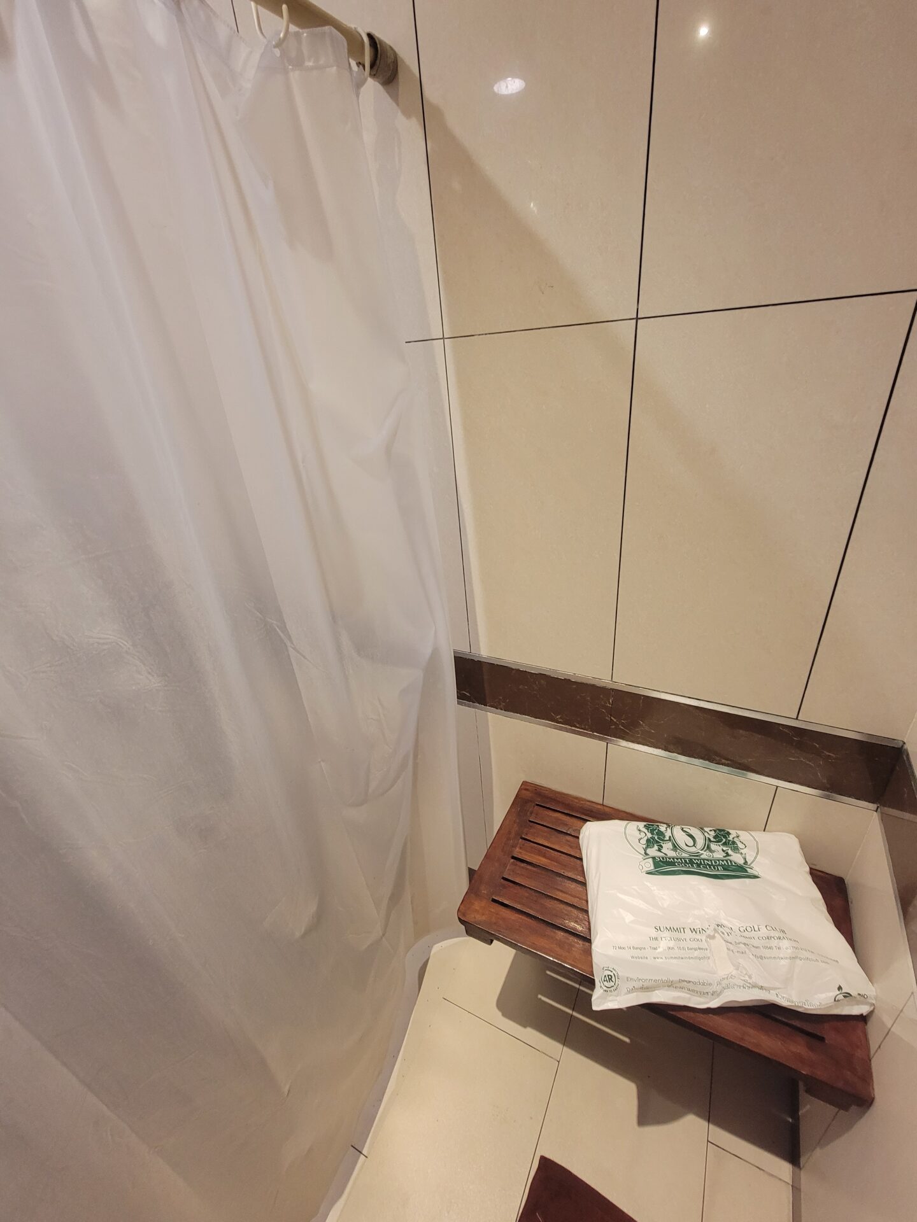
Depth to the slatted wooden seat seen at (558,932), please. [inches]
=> 25.7in.
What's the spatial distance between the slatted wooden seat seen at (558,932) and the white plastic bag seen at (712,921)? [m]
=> My estimate is 0.162m.
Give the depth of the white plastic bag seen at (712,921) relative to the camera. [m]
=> It's about 0.598m away.
